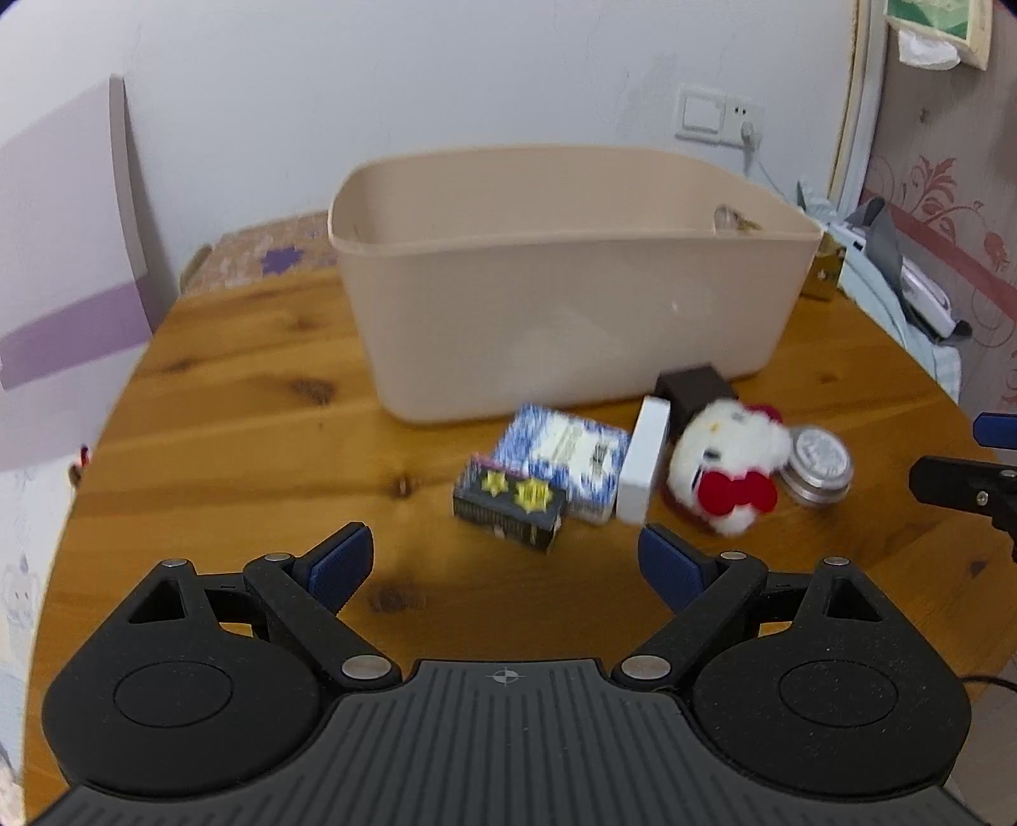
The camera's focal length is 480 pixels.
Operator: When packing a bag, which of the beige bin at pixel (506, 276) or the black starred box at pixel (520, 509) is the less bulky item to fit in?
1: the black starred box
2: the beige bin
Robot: 1
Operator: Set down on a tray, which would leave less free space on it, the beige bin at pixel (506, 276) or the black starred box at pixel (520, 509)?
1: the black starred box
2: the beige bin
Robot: 2
